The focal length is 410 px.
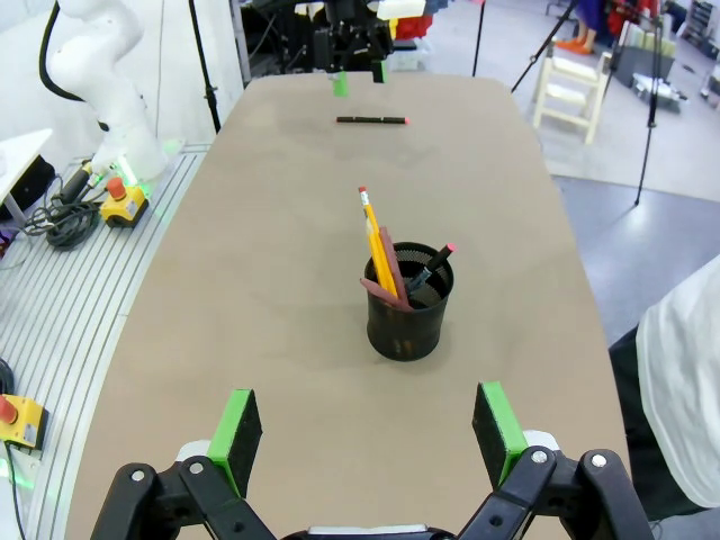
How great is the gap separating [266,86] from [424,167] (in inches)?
18.24

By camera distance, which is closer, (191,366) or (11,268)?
(191,366)

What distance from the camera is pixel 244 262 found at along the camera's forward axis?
1.724 ft

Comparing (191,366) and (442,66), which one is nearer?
(191,366)

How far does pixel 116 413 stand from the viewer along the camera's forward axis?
393mm

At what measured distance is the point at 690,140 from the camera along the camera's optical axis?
2553 millimetres

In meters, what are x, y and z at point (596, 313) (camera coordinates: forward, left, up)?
(0.457, -0.299, -0.040)

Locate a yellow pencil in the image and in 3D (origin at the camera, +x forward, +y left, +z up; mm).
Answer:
[374, 242], at (386, -13, 37)

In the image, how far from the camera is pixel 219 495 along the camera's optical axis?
0.309ft

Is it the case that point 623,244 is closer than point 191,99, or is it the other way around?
point 191,99

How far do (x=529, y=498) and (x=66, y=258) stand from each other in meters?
0.942

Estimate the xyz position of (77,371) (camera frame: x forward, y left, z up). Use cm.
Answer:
(56.7, 48.2, -15.3)

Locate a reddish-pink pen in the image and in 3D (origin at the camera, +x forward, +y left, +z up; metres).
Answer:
[390,263], at (0.370, -0.028, 0.016)

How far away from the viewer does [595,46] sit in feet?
11.883

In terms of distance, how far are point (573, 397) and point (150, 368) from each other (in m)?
0.481

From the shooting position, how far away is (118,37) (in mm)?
615

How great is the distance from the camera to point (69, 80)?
1.896ft

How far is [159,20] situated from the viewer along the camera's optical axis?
4.172ft

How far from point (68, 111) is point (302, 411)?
7.035ft
